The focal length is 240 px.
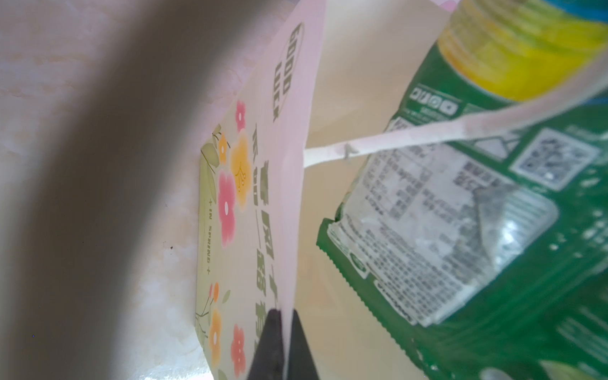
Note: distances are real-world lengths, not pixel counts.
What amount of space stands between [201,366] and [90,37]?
383 mm

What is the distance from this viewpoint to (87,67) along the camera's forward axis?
0.250 m

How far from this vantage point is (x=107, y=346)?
0.232 m

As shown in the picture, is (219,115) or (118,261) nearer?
(118,261)

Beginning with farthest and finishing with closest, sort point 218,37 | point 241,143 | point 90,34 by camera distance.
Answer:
1. point 218,37
2. point 90,34
3. point 241,143

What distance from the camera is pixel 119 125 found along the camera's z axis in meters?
0.260

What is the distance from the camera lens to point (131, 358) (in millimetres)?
241

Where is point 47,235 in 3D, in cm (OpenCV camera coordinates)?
(-25.6, 4.2, 21.7)

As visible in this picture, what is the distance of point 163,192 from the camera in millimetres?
275

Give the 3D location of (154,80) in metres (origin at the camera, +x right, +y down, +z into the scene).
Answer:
(-0.190, -0.130, 0.285)

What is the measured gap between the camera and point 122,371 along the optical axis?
0.236 meters

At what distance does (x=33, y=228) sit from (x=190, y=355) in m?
0.204

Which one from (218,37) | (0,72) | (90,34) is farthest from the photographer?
(218,37)

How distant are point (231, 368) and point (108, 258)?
0.636 feet

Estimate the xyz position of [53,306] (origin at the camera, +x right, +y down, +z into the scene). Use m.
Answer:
(-0.245, 0.107, 0.213)

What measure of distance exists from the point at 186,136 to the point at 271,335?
283 millimetres

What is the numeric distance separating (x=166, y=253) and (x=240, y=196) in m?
0.179

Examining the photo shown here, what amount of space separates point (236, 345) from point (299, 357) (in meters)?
0.091

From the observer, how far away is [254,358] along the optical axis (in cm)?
7.0

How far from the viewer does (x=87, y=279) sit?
0.753 feet

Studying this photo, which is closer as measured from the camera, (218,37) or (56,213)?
(56,213)

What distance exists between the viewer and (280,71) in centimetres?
9.0
